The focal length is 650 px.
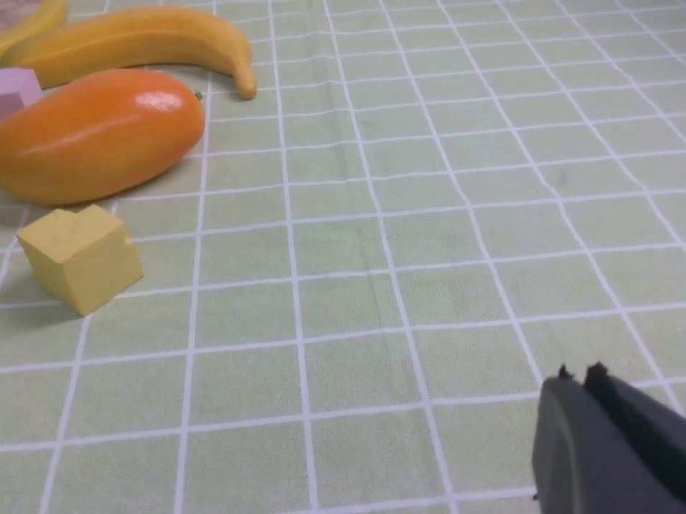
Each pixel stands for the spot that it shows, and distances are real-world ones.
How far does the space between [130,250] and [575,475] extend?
25.7cm

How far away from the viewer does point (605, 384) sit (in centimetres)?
10.4

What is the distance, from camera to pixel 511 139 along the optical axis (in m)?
0.41

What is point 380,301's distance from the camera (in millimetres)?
303

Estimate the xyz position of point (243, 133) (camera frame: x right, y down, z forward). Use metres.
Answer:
(-0.065, -0.080, 0.419)

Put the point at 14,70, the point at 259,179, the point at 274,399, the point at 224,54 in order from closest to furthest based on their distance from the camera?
the point at 274,399, the point at 259,179, the point at 14,70, the point at 224,54

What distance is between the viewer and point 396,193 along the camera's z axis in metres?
0.37

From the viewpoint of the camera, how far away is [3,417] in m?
0.26

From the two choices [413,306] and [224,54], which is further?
[224,54]

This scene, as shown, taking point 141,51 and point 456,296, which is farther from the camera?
point 141,51

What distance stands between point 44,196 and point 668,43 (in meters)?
0.45

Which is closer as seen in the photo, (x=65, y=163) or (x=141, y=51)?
(x=65, y=163)

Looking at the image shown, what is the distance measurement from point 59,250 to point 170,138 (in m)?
0.10

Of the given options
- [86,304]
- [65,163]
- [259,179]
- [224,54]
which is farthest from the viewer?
[224,54]

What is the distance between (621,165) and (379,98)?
0.16m

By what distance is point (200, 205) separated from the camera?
0.36 m

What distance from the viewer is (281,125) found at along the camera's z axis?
42.6 cm

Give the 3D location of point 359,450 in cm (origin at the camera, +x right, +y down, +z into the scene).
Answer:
(0.6, 7.4, 24.6)

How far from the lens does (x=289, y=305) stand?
0.30m

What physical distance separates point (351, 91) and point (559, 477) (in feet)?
1.31

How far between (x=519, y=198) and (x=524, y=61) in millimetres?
169

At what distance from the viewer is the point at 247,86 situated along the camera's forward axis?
1.478 feet

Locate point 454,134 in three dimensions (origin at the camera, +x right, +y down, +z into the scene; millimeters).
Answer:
(70, -77, 411)
